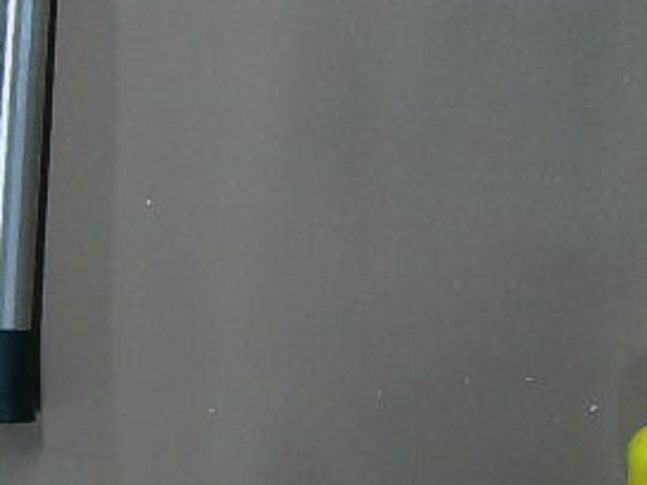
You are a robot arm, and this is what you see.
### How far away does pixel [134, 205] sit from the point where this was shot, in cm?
Along the camera's viewing axis, pixel [134, 205] is 43.5 cm out.

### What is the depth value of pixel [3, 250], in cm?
The camera depth at pixel [3, 250] is 42.4 cm.

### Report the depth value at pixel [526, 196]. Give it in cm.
Along the camera's viewing axis, pixel [526, 196] is 39.9 cm out.

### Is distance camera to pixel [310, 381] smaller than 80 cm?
yep

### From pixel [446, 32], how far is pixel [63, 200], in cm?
Pixel [446, 32] and pixel [63, 200] are 16.6 cm apart.

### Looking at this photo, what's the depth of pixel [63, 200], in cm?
Along the camera's viewing axis, pixel [63, 200] is 44.2 cm out.

